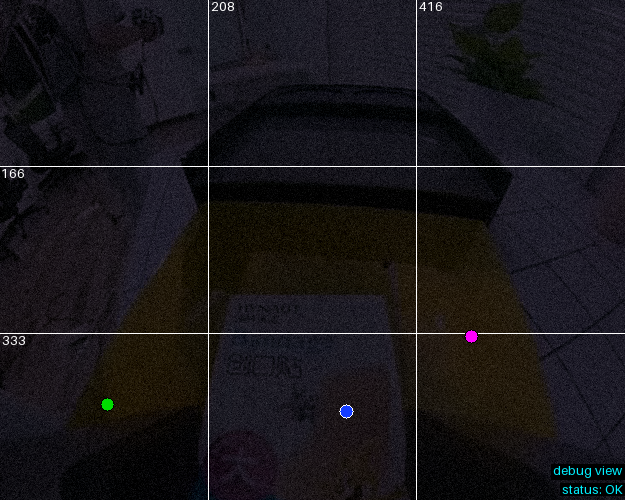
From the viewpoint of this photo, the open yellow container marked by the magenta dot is 0.143 m away.
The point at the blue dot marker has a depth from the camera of 0.088 m.
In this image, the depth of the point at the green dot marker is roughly 0.083 m.
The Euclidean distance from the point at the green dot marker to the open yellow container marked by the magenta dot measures 0.205 m.
